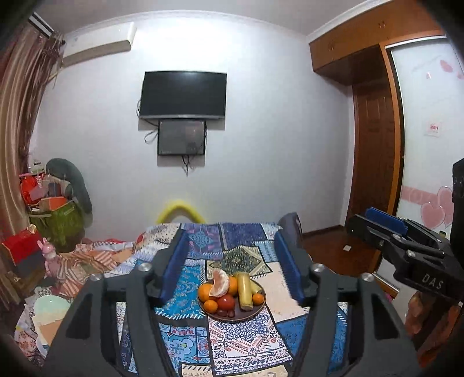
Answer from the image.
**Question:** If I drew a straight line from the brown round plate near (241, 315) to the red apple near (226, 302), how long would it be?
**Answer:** Approx. 5.4 centimeters

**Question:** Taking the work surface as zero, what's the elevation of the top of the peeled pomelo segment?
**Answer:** Approx. 7.7 centimeters

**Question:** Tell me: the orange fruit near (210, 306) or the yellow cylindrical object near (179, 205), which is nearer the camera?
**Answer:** The orange fruit

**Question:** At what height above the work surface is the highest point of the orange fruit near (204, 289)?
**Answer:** Approx. 5.2 centimeters

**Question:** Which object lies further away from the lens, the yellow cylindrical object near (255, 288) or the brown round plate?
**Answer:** The yellow cylindrical object

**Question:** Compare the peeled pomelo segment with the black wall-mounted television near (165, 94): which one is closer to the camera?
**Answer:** The peeled pomelo segment

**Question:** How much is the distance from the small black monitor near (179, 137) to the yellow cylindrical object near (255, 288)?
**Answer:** Approx. 123.9 centimeters

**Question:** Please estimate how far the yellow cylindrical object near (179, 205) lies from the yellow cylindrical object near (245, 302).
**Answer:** Approx. 122.8 centimeters

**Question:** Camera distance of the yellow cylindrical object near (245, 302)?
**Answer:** Approx. 39.1 centimeters

